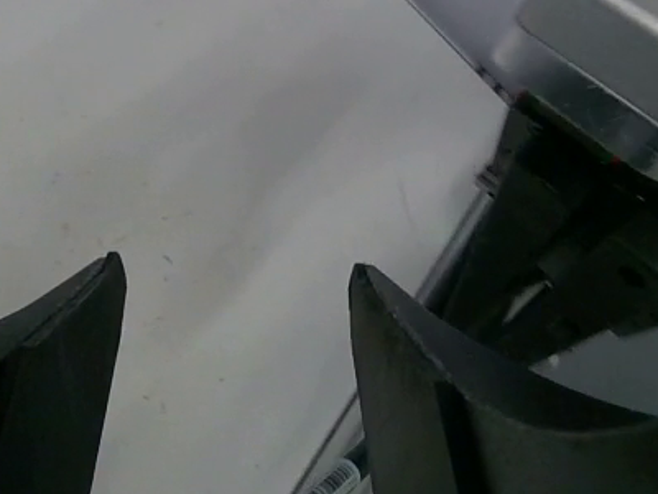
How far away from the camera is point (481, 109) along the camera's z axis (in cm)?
76.2

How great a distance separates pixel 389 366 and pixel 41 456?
0.181ft

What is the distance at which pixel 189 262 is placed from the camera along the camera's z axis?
49.4 cm

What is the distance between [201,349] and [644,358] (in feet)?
1.691

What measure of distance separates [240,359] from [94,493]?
138mm

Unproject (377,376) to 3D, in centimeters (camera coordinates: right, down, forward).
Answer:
(0.8, 2.3, 11.8)

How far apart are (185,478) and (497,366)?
39.1 cm

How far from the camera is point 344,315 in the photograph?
21.87 inches

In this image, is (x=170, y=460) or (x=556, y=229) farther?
(x=170, y=460)

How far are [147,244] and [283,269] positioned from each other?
0.387ft

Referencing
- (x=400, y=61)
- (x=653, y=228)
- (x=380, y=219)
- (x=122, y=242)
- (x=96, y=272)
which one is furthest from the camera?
(x=400, y=61)

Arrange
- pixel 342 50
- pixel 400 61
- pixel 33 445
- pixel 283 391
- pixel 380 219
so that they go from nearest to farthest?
pixel 33 445 → pixel 283 391 → pixel 380 219 → pixel 342 50 → pixel 400 61

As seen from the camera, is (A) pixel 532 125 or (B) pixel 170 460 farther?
(B) pixel 170 460

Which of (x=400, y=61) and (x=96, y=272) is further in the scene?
(x=400, y=61)

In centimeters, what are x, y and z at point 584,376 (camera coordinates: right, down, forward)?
(25.5, 12.8, 68.6)

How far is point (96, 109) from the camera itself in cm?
49.4

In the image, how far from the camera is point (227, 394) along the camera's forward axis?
0.474 meters

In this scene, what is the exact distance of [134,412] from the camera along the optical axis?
43.3 centimetres

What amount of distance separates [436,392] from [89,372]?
0.068m

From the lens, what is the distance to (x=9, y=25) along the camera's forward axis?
478 mm

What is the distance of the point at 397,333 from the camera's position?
10.4 cm

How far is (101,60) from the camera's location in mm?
512

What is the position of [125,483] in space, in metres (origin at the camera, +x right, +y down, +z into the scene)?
(-0.132, 0.153, 0.416)
